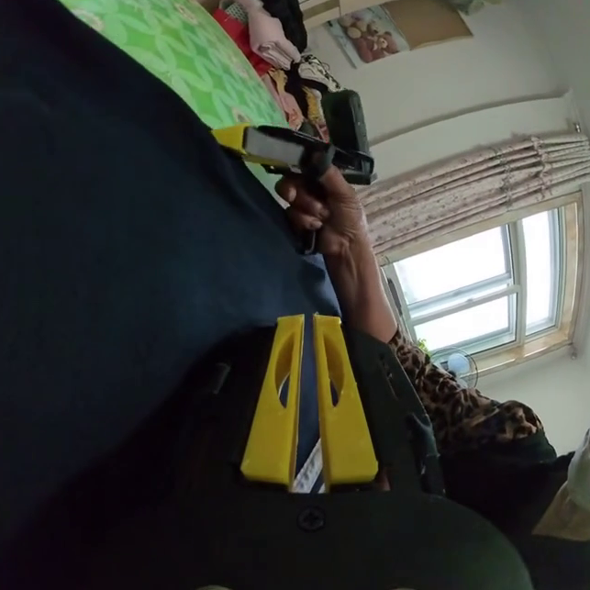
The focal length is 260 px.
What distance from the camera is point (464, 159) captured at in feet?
5.59

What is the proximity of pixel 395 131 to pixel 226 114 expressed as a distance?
220.1 centimetres

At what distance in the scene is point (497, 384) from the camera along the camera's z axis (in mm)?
2644

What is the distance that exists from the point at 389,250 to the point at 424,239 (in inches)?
13.37

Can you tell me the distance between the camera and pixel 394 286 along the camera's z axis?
8.786 ft

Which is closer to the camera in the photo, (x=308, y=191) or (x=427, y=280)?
(x=308, y=191)

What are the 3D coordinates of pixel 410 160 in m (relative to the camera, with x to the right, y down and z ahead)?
(0.983, -1.182, 1.934)

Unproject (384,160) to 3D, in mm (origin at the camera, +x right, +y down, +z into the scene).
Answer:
(766, -1180, 1994)

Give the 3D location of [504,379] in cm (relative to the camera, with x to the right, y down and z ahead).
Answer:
(281.2, 105.7, 262.4)

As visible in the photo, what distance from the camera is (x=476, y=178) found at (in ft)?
5.53

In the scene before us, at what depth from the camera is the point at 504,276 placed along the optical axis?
2.56 m

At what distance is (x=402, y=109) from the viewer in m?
1.80

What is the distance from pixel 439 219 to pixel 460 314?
1.62 metres

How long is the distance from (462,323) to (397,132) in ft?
8.33

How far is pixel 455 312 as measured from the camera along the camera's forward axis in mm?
2966

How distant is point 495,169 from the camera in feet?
5.32

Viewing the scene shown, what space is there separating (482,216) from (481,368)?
2055mm

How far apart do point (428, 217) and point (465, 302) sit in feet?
5.16

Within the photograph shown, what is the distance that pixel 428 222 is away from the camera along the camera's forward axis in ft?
6.71
